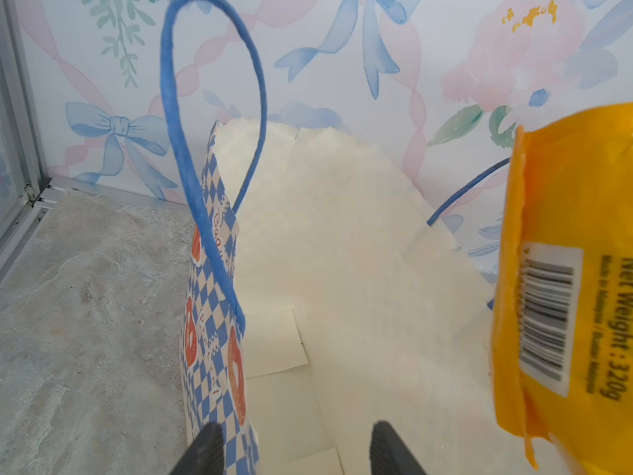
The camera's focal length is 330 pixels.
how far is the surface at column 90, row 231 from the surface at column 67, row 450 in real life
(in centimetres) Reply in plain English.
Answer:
Between the surface at column 67, row 450 and the surface at column 90, row 231, the distance is 26.9 cm.
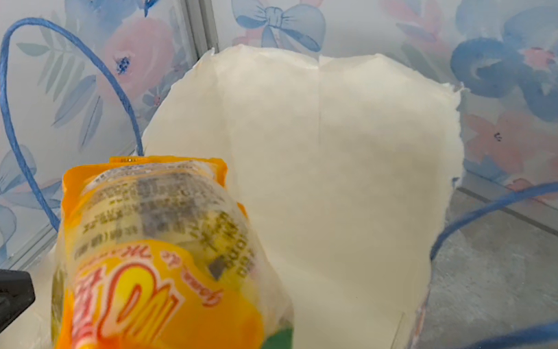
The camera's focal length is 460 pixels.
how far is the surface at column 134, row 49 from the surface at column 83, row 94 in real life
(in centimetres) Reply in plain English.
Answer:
Between the surface at column 83, row 94 and the surface at column 134, row 49, the distance is 10.4 cm.
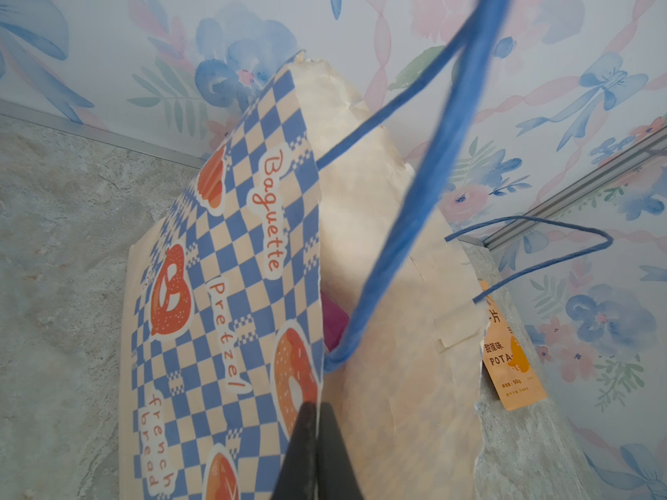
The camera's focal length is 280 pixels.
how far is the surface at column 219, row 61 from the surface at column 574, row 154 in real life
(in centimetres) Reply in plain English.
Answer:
Between the surface at column 574, row 154 and the surface at column 219, row 61, the distance is 75.2 cm.
